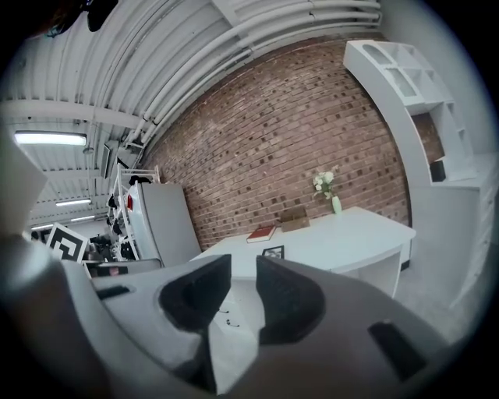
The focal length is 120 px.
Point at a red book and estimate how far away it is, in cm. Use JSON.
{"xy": [263, 233], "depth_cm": 80.6}
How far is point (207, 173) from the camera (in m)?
1.206
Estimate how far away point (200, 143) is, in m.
1.213
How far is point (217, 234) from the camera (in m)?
1.223
